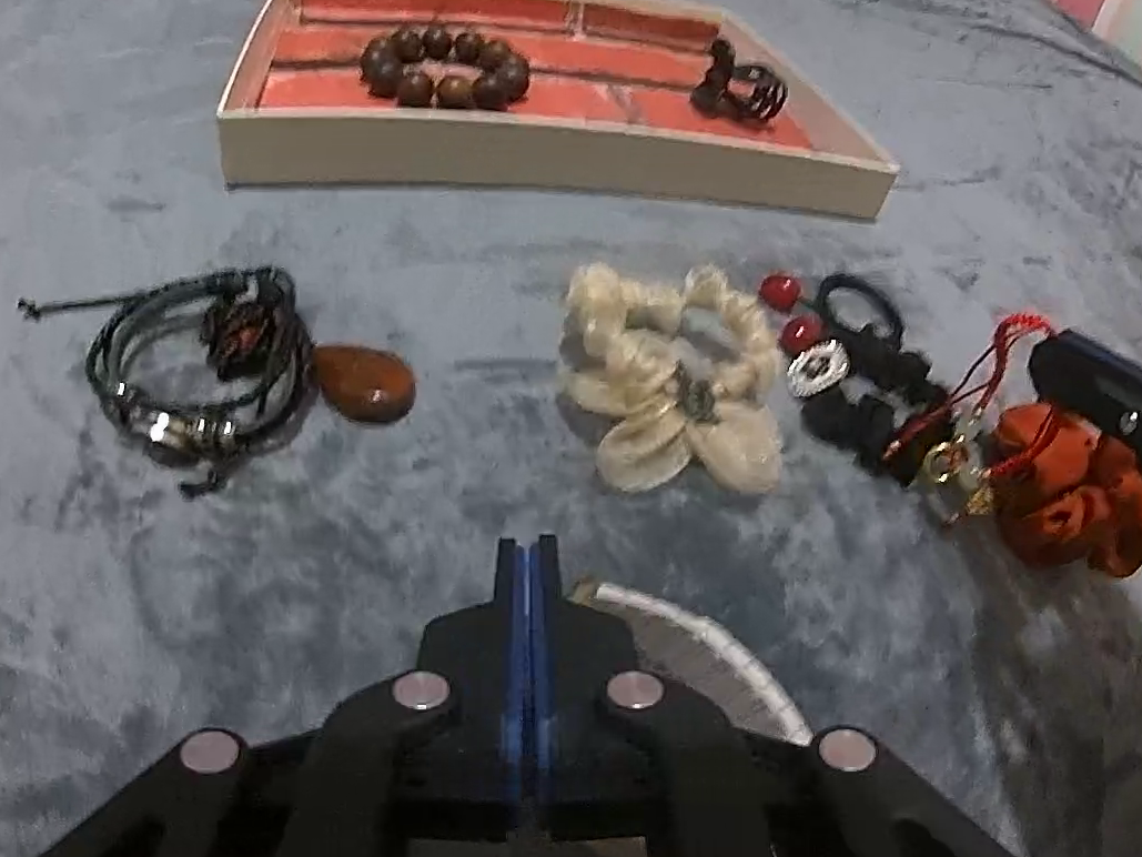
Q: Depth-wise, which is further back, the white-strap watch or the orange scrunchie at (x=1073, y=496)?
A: The orange scrunchie.
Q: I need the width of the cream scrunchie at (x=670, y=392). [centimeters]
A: 6.6 cm.
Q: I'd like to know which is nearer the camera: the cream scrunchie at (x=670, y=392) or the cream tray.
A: The cream scrunchie.
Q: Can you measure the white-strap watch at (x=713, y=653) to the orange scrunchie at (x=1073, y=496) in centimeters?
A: 16.3 cm.
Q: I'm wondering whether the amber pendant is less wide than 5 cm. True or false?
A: True.
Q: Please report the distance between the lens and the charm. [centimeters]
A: 20.6 cm.
